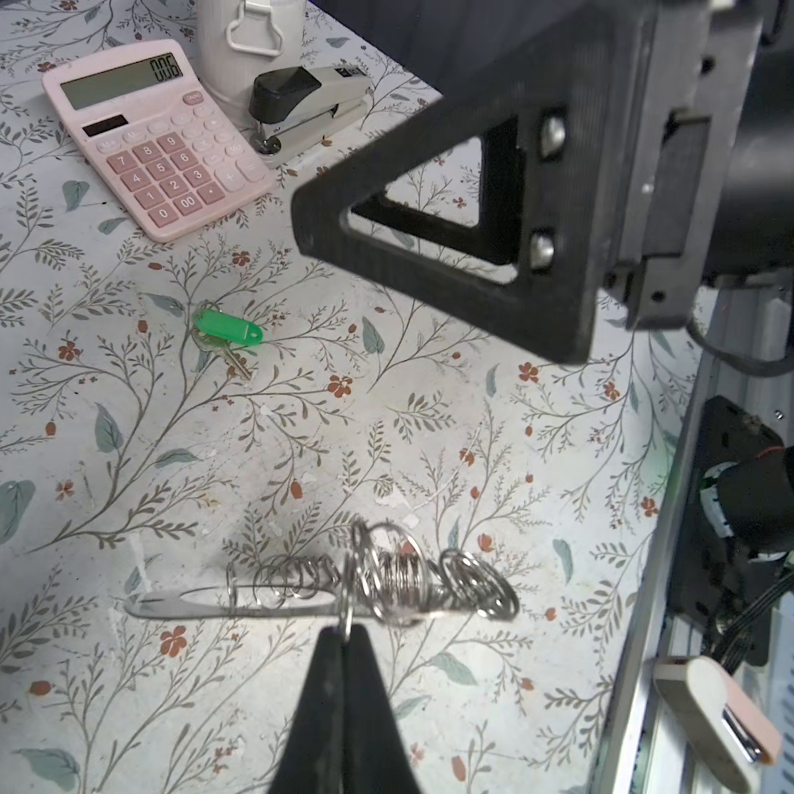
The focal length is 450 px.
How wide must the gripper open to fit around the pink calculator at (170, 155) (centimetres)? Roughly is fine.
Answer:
15 cm
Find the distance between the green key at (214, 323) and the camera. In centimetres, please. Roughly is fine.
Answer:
31 cm
